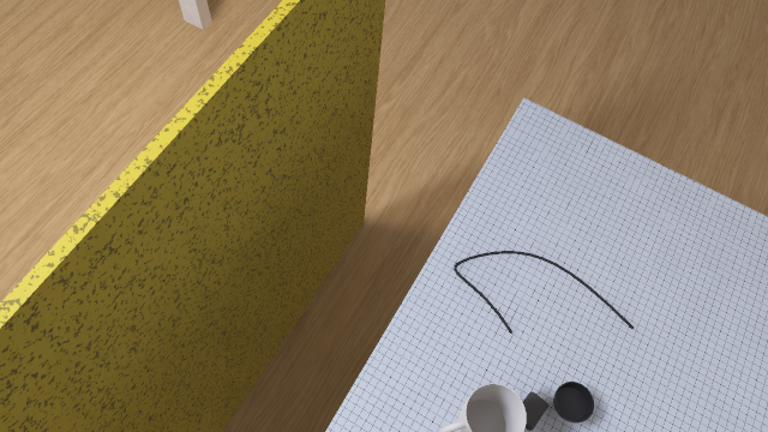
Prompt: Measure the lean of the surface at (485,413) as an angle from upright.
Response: 90 deg

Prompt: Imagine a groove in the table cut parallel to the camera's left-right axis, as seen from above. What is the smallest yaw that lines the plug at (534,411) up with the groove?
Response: 50 deg

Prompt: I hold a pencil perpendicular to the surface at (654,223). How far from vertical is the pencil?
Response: 0 deg

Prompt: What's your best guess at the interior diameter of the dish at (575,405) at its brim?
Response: 56 millimeters

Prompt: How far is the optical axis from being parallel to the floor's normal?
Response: 27 deg

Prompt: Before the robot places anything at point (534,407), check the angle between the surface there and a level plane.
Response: 0 deg

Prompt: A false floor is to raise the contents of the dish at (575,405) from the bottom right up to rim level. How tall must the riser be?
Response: 18 millimeters

